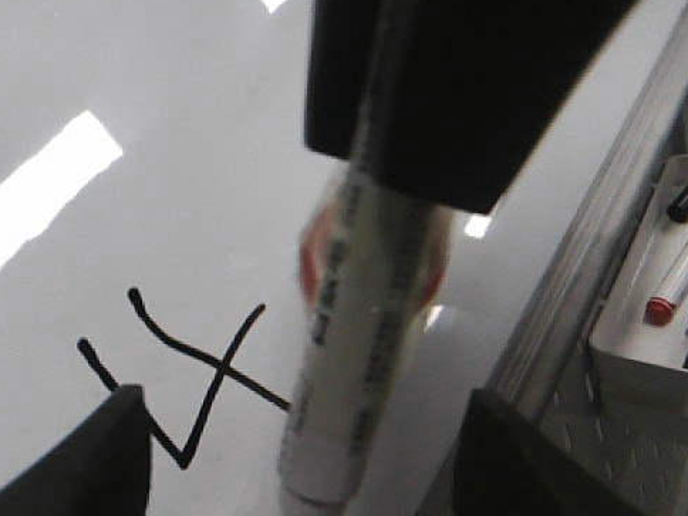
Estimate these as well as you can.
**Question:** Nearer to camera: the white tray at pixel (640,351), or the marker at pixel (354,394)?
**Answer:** The marker is nearer.

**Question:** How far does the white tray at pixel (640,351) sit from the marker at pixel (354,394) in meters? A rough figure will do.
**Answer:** Around 0.36 m, point to point.

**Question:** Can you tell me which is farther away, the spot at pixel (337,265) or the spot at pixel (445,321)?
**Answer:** That would be the spot at pixel (445,321).

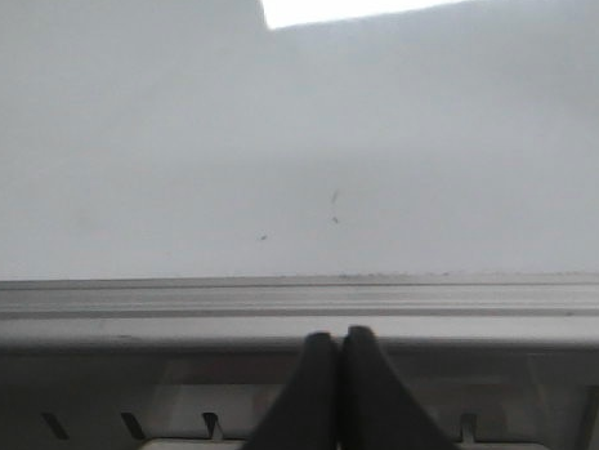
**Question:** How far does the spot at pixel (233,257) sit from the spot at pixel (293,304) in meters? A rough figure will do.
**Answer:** Around 0.02 m, point to point.

